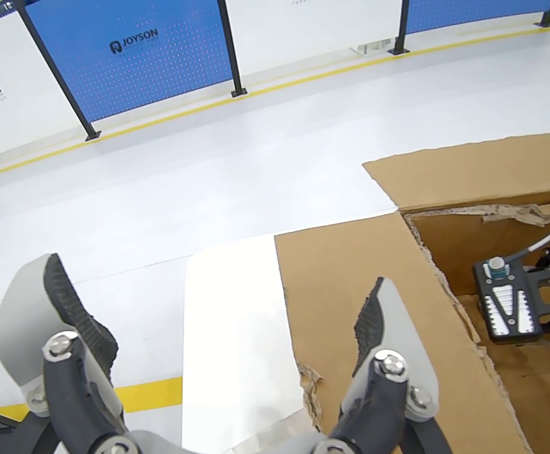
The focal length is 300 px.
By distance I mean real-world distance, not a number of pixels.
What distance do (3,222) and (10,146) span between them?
1.167 meters

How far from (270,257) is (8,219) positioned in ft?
7.581

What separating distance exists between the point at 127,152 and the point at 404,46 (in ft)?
8.599

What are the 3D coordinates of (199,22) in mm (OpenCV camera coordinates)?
(-594, -1611, 2411)

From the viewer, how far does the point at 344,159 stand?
1877 millimetres

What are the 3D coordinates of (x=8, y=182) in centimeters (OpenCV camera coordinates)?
(-228.8, -42.5, 222.2)

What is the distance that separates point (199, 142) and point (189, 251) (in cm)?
111.1

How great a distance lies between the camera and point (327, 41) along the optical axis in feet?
9.070

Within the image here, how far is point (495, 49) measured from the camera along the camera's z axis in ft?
9.203

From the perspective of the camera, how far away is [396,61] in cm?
285.6

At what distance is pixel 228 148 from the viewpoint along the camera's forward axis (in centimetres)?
212.6

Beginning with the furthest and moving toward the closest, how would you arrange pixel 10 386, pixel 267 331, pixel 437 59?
pixel 437 59, pixel 10 386, pixel 267 331

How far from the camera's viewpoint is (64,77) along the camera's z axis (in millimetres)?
2331

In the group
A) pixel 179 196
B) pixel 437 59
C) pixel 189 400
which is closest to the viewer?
pixel 189 400

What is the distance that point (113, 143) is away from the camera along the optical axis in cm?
245.2

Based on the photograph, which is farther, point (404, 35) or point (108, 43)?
point (404, 35)

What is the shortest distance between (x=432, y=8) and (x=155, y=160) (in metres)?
2.635

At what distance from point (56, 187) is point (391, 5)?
306.5 cm

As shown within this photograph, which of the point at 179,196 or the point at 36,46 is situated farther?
the point at 36,46

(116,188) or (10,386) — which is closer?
(10,386)

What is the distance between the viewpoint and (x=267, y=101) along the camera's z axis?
8.585 ft

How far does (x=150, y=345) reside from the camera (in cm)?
109.5

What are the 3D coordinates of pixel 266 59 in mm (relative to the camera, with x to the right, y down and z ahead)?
(-79, -1431, 2723)
